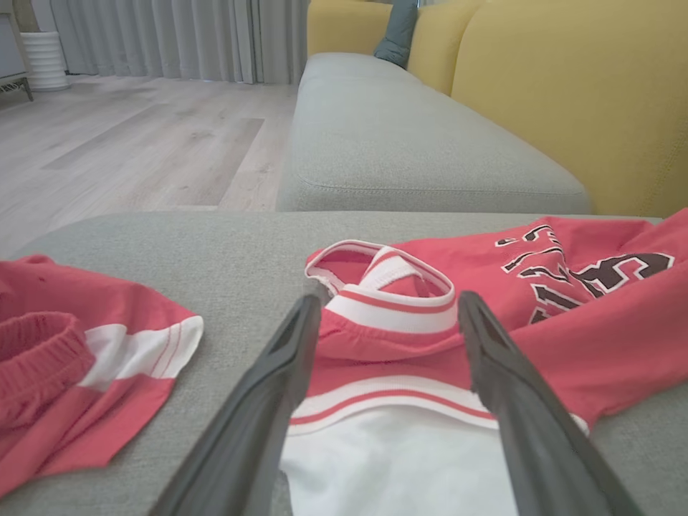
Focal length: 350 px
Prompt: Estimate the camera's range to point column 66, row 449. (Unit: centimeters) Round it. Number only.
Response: 16

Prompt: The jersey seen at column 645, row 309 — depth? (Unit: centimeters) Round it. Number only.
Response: 17

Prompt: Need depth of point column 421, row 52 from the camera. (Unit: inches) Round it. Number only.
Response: 73

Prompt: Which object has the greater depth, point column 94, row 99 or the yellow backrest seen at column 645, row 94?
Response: point column 94, row 99

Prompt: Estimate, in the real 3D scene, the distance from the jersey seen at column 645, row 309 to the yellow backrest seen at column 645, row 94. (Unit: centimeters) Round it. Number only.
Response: 57

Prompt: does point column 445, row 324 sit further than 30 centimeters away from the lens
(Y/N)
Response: N

